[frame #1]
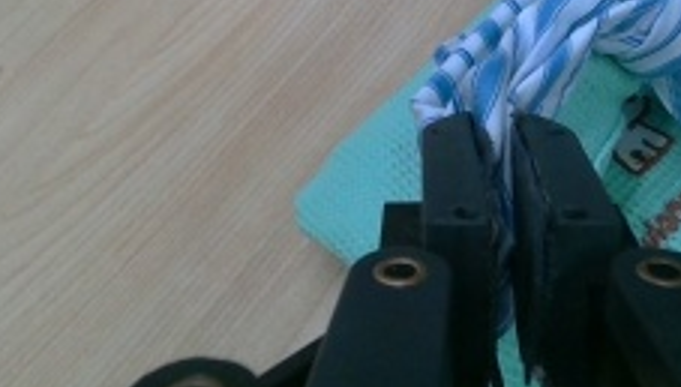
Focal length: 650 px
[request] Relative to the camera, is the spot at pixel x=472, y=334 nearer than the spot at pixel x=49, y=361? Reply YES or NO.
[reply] YES
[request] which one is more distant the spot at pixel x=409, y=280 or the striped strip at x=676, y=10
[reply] I'd go with the striped strip at x=676, y=10.
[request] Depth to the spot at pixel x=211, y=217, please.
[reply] About 19.4 centimeters from the camera.
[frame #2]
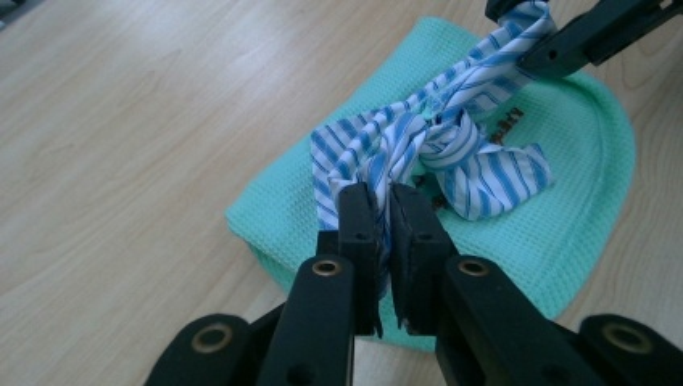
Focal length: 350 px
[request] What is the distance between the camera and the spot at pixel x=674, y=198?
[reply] Depth: 15.2 centimeters.
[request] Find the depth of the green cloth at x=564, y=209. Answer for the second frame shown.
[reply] Maybe 15.5 centimeters.
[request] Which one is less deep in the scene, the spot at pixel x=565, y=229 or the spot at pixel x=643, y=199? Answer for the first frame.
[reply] The spot at pixel x=565, y=229 is nearer the lens.
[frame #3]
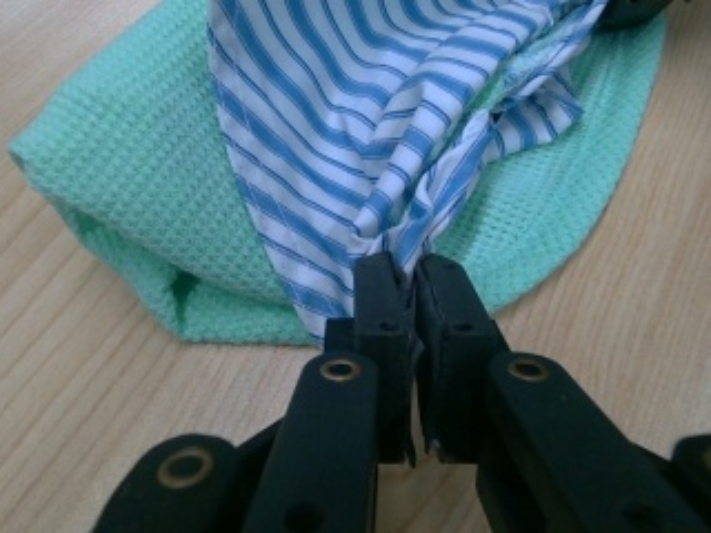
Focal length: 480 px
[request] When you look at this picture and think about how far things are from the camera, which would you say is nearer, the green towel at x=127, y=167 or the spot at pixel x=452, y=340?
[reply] The spot at pixel x=452, y=340 sits closer.
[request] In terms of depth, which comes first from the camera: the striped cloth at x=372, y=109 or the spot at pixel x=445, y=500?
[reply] The spot at pixel x=445, y=500 is closest.
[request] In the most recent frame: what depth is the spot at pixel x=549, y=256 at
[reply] Estimated at 11.8 centimeters.
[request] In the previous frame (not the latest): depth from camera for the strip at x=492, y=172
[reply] It's about 13.4 centimeters away.
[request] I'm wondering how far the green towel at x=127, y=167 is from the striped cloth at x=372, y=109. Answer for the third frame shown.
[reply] Somewhere around 6.1 centimeters.
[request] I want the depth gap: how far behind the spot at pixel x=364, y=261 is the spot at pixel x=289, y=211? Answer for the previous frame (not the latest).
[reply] Roughly 8.8 centimeters.
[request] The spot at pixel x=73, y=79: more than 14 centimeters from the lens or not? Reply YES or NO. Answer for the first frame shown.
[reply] YES
